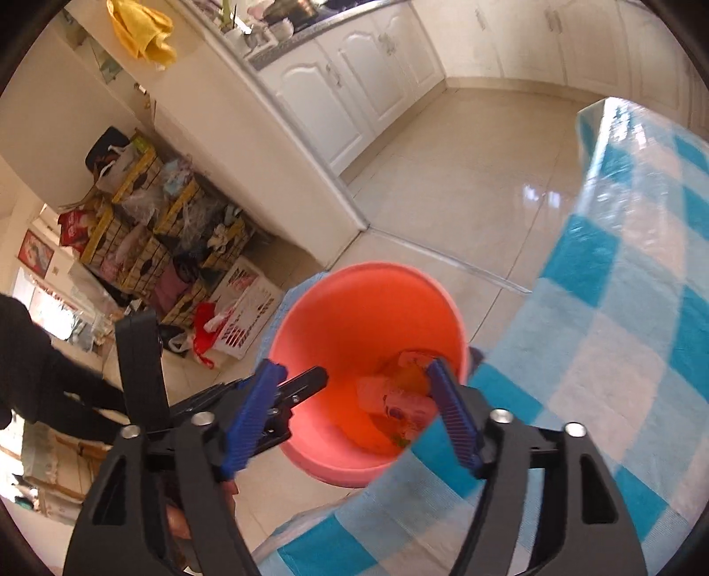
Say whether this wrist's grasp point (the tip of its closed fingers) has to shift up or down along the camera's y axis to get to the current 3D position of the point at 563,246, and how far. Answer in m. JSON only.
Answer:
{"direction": "up", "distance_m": 0.067}

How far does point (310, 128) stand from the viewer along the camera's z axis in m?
1.001

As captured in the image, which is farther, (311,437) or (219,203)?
(219,203)

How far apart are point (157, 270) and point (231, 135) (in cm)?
77.7

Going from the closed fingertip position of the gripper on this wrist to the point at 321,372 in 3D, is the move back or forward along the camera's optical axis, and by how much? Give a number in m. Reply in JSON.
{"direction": "forward", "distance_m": 0.077}

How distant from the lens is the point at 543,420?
10.2 cm

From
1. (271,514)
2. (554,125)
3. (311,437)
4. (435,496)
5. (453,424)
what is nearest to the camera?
(453,424)

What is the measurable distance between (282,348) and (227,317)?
788 millimetres

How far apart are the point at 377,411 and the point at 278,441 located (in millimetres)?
273

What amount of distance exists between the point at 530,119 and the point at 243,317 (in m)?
1.641

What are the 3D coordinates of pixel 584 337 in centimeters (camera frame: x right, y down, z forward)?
(12.3, 2.4, 10.8)

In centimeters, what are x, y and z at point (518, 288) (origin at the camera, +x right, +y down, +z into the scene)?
(46.7, -1.6, 69.4)

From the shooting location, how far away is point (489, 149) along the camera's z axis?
988 millimetres

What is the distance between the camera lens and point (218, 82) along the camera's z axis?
0.492 metres

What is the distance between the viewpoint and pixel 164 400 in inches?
4.68

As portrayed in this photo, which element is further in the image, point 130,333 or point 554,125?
point 554,125

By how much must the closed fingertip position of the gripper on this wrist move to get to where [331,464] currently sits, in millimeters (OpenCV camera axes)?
(-25, 123, 90)

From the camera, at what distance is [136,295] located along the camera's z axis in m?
0.980

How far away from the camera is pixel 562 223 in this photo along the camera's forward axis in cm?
69.6

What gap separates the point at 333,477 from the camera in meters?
0.207

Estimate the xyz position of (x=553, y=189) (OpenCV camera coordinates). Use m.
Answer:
(0.723, -0.382, 0.758)

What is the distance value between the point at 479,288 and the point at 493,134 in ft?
2.742

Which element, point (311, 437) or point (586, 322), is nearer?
point (586, 322)

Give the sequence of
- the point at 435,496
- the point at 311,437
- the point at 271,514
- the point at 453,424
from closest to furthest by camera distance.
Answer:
the point at 453,424
the point at 435,496
the point at 311,437
the point at 271,514

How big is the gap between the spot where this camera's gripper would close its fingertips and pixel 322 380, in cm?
8.8

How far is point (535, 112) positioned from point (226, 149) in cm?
144.2

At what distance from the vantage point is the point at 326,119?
1.027m
